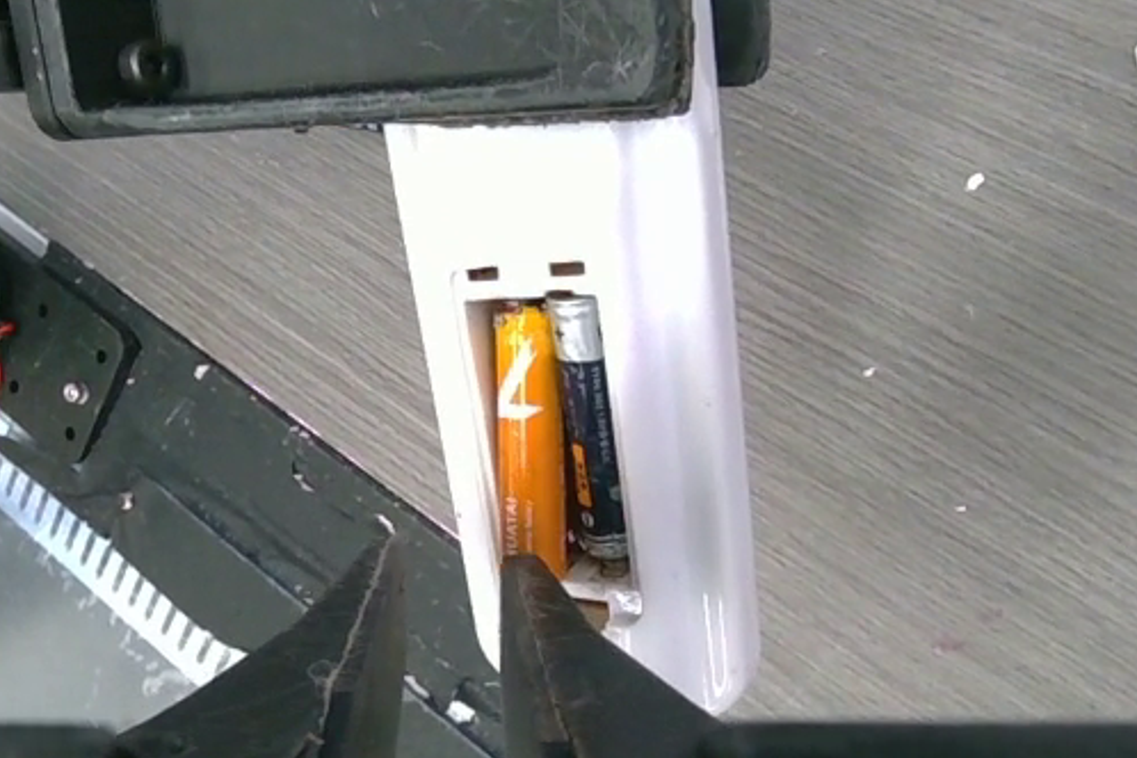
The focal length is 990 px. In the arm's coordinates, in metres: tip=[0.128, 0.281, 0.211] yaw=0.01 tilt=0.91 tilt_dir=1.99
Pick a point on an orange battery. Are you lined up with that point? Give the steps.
Orange battery: at (533, 498)
Spot straight below the gripper: (482, 557)
Error right in the picture ≈ 0.011 m
Error up in the picture ≈ 0.010 m
Picture right, in the arm's axes = (cos(yaw), sin(yaw)) = (cos(0.01), sin(0.01)) = (1.000, 0.010)
Picture up, in the arm's axes = (-sin(yaw), cos(yaw)) = (-0.010, 1.000)
Move = error right × picture right + error up × picture up = 0.011 × (1.000, 0.010) + 0.010 × (-0.010, 1.000) = (0.011, 0.010) m
New position = tip + move = (0.128, 0.281) + (0.011, 0.010) = (0.139, 0.291) m
Distance to move = √(0.011² + 0.010²) = 0.015 m
Lined up (within 0.02 m)? 0.015 < 0.02, so yes
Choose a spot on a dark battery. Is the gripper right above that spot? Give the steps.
Dark battery: at (574, 307)
Spot straight below the gripper: (482, 557)
Error right in the picture ≈ 0.019 m
Error up in the picture ≈ 0.038 m
Picture right, in the arm's axes = (cos(yaw), sin(yaw)) = (cos(0.01), sin(0.01)) = (1.000, 0.010)
Picture up, in the arm's axes = (-sin(yaw), cos(yaw)) = (-0.010, 1.000)
Move = error right × picture right + error up × picture up = 0.019 × (1.000, 0.010) + 0.038 × (-0.010, 1.000) = (0.019, 0.038) m
New position = tip + move = (0.128, 0.281) + (0.019, 0.038) = (0.147, 0.319) m
Distance to move = √(0.019² + 0.038²) = 0.042 m
Lined up (within 0.02 m)? 0.042 ≥ 0.02, so no
